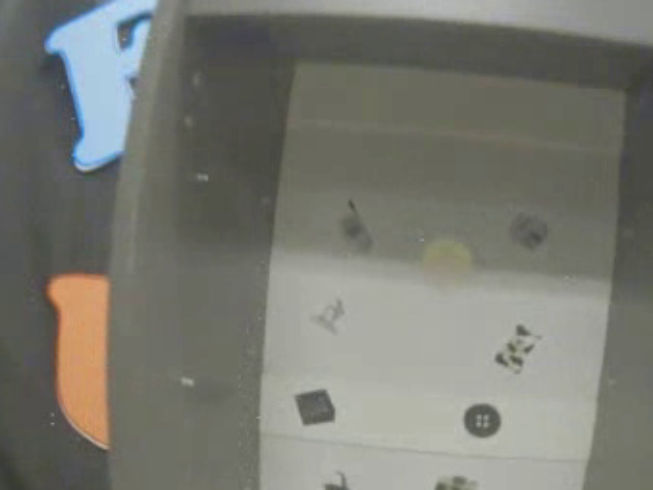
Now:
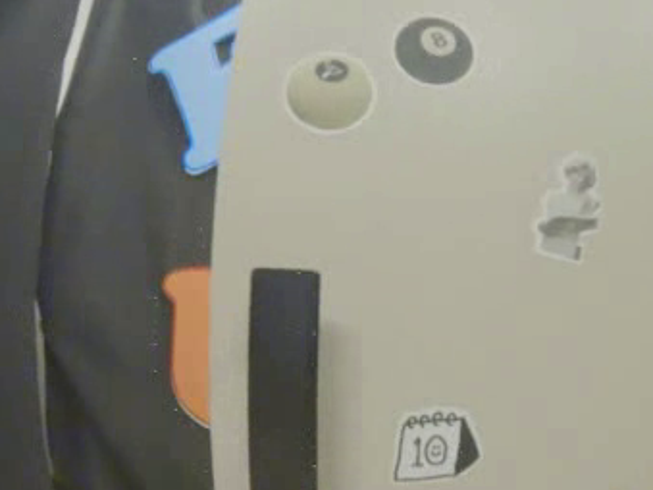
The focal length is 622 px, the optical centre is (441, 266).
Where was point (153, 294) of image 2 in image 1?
[38, 299]
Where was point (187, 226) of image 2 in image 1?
[76, 226]
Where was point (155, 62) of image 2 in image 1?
[52, 41]
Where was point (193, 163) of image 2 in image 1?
[85, 156]
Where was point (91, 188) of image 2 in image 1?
out of view
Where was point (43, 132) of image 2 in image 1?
out of view
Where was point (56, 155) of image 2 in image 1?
out of view
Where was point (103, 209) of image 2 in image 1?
out of view
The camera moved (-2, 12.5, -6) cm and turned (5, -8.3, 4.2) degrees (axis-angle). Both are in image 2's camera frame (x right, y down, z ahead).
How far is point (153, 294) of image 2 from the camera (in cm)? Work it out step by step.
In image 1: (38, 299)
Lens distortion: too large to triangulate
Depth by eye ≈ 92.3 cm
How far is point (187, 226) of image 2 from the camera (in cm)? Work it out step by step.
In image 1: (76, 226)
Lens distortion: too large to triangulate
Depth by eye ≈ 93.1 cm
